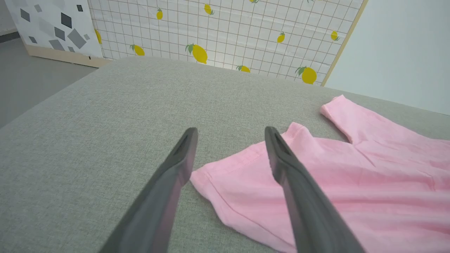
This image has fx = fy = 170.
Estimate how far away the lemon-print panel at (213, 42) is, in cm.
86.6
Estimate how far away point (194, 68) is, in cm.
40.5
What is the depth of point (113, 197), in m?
0.160
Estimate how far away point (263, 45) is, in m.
0.837
